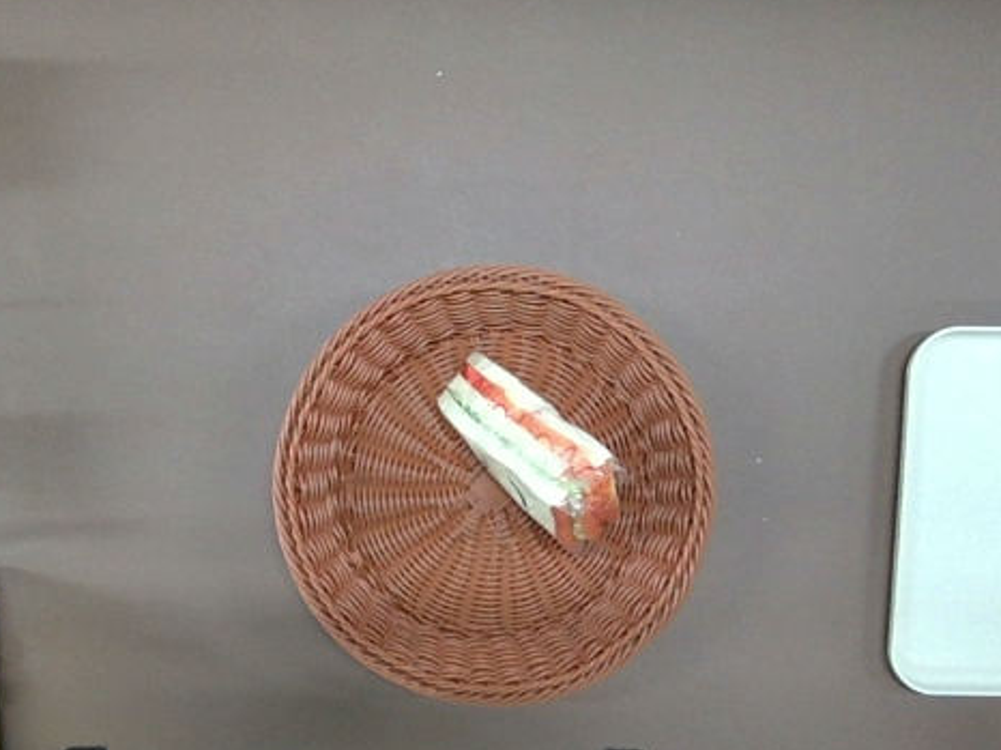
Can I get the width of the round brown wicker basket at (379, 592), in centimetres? About 29.0 centimeters.
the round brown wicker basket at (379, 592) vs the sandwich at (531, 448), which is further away The round brown wicker basket.
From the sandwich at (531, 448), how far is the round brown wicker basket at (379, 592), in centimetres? About 17.0 centimeters.
